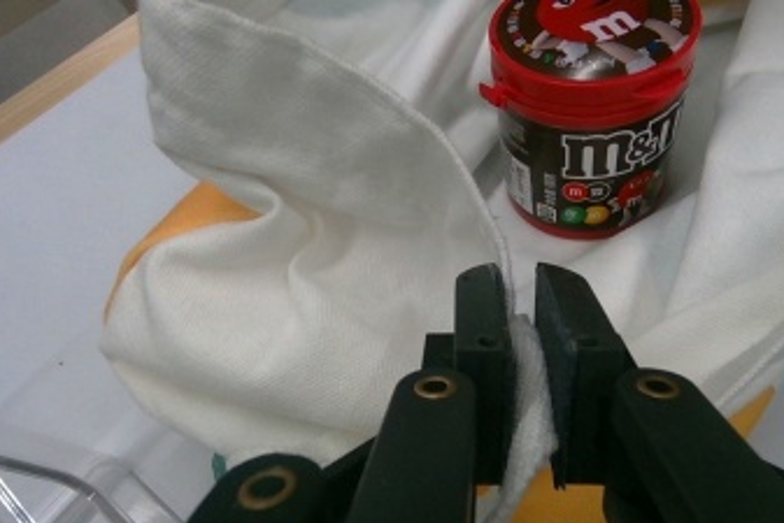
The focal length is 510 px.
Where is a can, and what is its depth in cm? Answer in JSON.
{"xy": [594, 56], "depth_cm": 14.2}
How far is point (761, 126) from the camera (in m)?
0.154
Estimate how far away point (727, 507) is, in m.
0.050
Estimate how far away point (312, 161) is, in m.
0.119
